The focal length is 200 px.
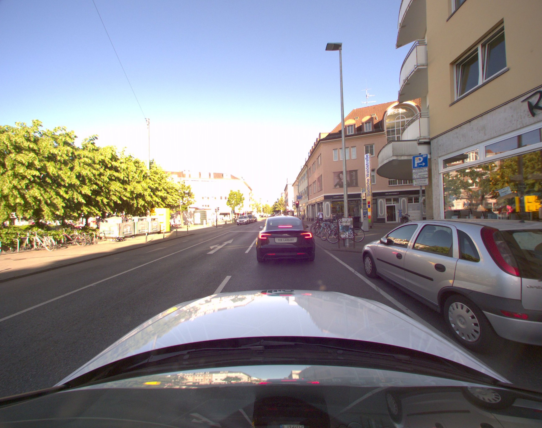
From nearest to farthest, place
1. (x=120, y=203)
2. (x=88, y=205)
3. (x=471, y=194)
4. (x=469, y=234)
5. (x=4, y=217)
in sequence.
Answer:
(x=469, y=234) < (x=471, y=194) < (x=4, y=217) < (x=88, y=205) < (x=120, y=203)

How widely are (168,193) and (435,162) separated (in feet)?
75.0

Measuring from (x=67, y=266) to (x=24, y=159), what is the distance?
646cm

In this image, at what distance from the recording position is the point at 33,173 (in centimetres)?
975

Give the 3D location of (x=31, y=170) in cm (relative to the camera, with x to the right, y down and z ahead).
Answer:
(-1185, -201, 986)

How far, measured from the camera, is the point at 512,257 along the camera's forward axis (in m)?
2.11

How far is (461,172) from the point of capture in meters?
8.21

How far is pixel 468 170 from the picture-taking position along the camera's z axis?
27.0 feet

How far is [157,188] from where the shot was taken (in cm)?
1977

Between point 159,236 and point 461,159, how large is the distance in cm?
2001

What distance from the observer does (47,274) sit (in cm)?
624

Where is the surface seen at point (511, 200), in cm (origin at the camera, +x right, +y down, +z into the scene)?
(686, -34, 587)

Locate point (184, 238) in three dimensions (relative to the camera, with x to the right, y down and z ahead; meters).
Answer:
(-6.77, 1.94, 15.28)

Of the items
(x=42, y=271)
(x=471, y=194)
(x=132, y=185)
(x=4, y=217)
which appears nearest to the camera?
(x=42, y=271)

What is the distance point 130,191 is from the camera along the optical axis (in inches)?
639

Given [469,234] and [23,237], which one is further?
[23,237]

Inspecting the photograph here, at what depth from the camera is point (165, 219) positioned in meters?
19.6

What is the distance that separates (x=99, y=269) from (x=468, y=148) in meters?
12.9

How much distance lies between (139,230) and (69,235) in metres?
4.56

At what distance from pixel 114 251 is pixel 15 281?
4488 mm

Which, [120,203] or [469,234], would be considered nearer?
[469,234]

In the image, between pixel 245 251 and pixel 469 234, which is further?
pixel 245 251

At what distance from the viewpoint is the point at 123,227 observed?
14.4 m
